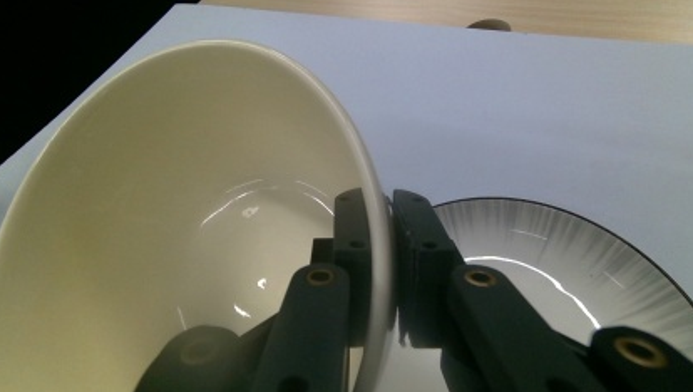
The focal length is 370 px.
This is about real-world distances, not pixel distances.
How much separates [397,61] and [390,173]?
0.135m

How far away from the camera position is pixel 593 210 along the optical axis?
22.5 centimetres

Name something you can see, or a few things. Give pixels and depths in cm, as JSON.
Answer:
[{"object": "grey-rimmed plate", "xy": [576, 255], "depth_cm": 19.9}, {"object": "cream bowl", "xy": [183, 223], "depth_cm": 16.1}]

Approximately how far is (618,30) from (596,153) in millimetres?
155

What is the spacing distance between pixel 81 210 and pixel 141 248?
0.092 feet

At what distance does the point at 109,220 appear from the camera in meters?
0.153

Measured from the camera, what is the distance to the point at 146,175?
15.2cm

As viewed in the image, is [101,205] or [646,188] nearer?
[101,205]

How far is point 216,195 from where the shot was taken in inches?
6.26

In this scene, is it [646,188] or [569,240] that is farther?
[646,188]

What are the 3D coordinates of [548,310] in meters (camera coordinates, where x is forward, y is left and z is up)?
(0.198, -0.110, -0.063)

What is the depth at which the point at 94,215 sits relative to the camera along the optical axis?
0.149m

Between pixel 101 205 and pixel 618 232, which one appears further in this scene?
pixel 618 232

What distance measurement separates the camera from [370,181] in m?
0.080

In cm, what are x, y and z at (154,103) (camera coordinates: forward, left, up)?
(12.8, 6.8, 3.3)

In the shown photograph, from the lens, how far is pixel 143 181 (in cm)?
15.4

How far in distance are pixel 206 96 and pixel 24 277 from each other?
9.1 cm

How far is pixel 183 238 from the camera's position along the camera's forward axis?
0.529ft
